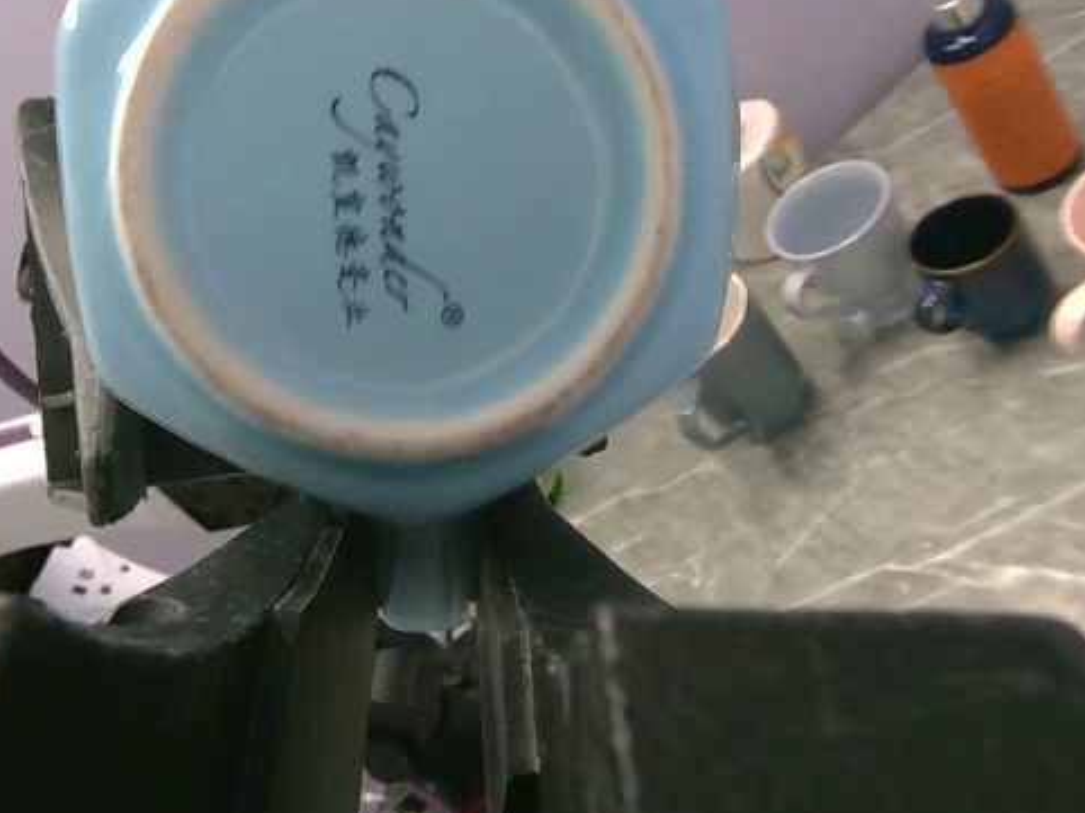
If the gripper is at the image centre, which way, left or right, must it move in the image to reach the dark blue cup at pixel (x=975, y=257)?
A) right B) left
A)
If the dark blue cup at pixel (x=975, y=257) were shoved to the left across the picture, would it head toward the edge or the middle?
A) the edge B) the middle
B)
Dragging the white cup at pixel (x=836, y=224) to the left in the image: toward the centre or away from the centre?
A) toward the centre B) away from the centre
A)
